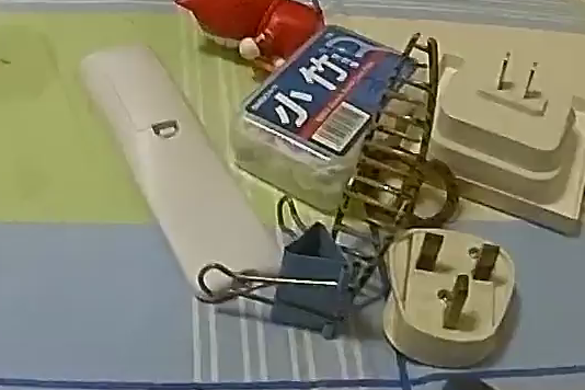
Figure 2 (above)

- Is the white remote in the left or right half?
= left
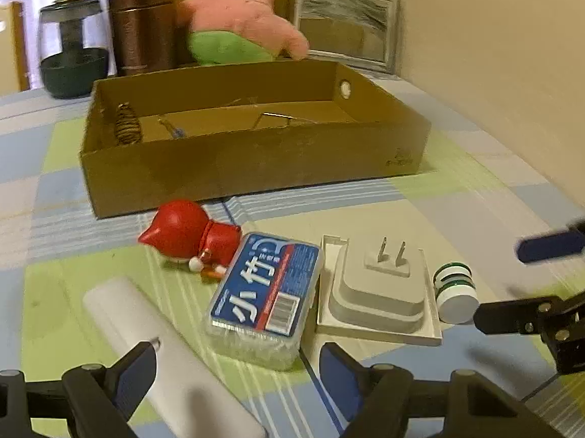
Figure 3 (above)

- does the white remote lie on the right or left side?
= left
